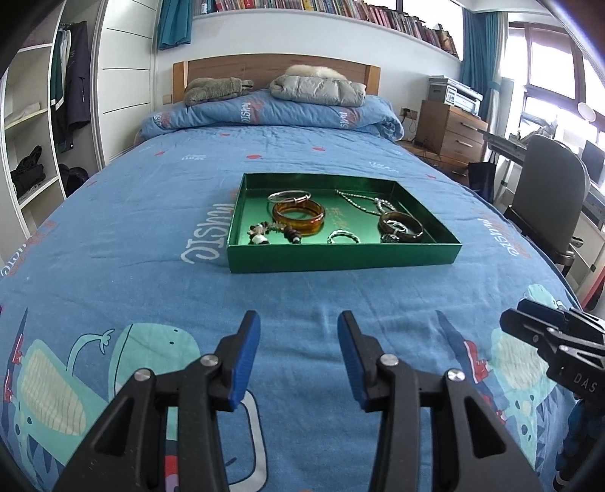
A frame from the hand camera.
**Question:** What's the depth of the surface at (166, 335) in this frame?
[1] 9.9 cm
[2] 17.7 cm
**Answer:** 2

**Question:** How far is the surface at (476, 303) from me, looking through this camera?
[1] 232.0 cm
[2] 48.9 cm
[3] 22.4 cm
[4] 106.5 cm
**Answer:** 3

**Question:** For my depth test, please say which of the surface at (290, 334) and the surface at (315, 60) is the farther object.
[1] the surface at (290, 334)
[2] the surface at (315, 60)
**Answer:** 2

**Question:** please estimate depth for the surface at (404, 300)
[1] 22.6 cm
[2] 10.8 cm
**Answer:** 1

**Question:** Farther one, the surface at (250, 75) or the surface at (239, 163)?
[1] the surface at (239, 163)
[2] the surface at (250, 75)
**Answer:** 2

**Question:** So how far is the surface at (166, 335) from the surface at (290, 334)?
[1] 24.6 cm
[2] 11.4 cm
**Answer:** 2

